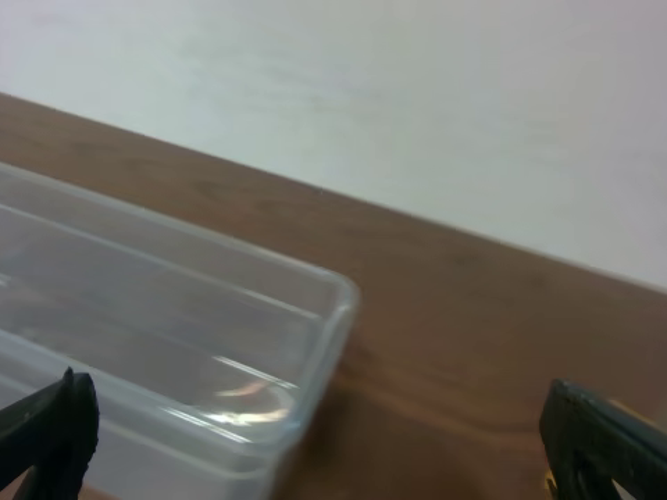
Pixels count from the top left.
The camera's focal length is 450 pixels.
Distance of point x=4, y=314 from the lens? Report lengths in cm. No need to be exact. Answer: 32
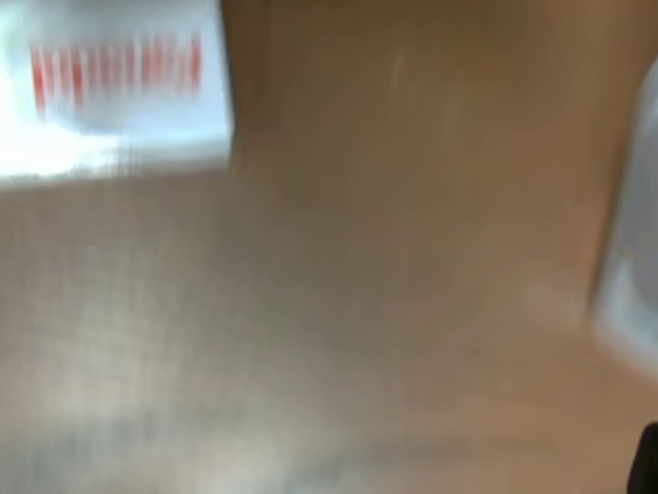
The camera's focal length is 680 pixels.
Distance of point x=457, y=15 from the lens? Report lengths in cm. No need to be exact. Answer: 23
